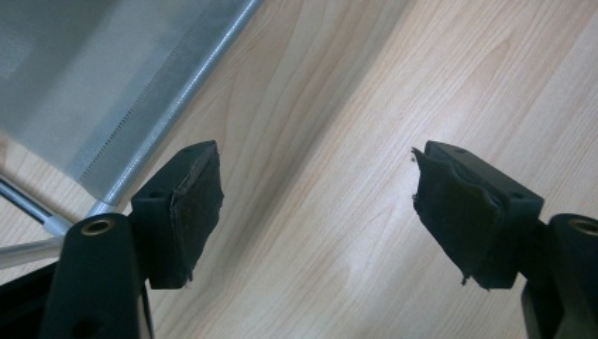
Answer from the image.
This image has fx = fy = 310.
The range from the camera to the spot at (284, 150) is 200 millimetres.
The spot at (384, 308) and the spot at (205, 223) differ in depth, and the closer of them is the spot at (205, 223).
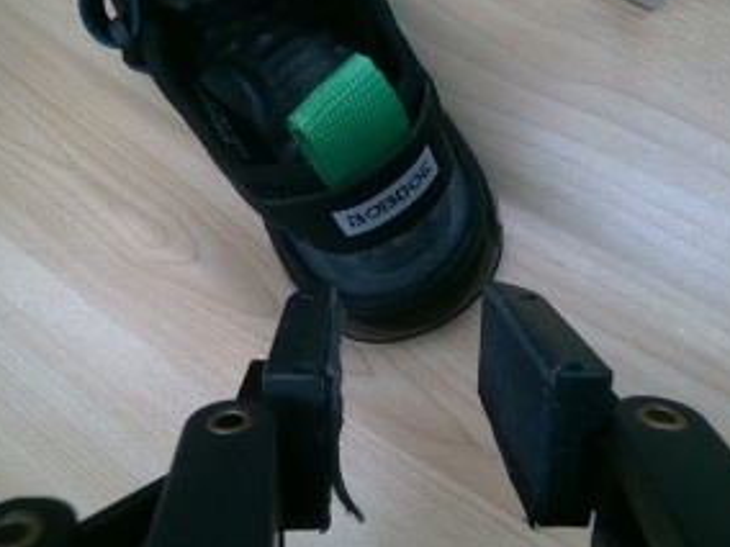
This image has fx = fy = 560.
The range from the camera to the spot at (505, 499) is 177 millimetres.
